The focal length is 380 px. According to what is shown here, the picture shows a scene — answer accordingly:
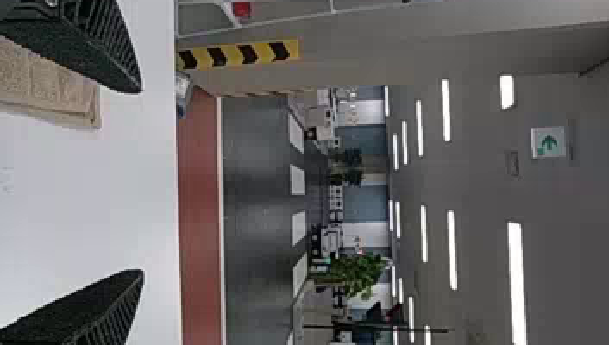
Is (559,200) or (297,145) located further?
(297,145)

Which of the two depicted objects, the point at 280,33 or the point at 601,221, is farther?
the point at 601,221

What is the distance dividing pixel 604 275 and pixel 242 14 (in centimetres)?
285.6

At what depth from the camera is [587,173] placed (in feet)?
8.845

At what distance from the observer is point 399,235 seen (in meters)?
8.929

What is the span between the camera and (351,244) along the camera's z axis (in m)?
9.483

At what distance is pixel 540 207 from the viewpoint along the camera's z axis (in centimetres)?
334.5

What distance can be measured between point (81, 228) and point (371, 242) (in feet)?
30.858

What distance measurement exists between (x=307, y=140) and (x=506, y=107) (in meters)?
5.079

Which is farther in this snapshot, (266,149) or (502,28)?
(266,149)

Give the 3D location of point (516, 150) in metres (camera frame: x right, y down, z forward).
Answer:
(2.110, -0.213, 3.806)

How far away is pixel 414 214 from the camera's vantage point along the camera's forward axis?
8861 millimetres

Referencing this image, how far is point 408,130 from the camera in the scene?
8.670 m

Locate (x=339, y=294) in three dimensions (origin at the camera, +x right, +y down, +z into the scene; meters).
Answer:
(0.872, 3.108, 9.538)

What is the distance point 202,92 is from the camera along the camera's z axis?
287.2cm

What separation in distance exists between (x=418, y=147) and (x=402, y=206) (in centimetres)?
140.2

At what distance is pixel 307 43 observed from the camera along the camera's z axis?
2.174 meters
